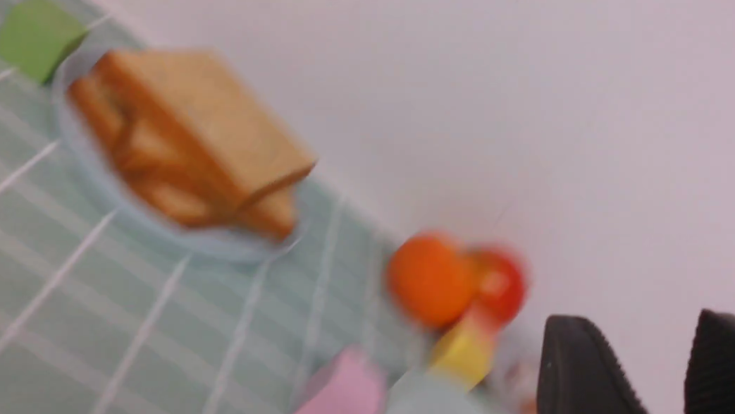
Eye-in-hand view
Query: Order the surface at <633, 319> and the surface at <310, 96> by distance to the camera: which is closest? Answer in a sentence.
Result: It looks like the surface at <310, 96> is nearer.
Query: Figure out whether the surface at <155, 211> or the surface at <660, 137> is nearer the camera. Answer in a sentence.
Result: The nearer one is the surface at <155, 211>.
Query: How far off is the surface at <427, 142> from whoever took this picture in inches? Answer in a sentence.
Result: I'd estimate 22.4 inches.
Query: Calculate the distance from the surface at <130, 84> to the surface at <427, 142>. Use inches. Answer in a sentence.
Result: My estimate is 10.8 inches.
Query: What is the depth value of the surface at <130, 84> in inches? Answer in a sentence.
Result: It's 14.7 inches away.
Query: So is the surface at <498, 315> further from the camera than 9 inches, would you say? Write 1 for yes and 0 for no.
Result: 1
